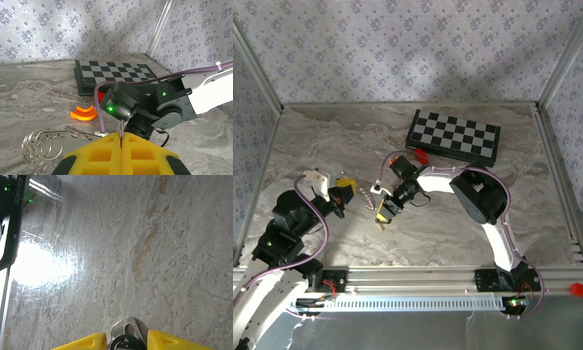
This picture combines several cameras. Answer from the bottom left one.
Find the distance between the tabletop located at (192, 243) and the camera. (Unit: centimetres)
roughly 10.1 cm
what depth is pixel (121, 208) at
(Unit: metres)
roughly 0.142 m
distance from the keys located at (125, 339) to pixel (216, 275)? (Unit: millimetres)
roughly 56 mm
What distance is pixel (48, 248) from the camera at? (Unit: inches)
roughly 7.7 in
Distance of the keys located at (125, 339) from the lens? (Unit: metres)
roughly 0.107 m
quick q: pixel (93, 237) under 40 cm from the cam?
yes
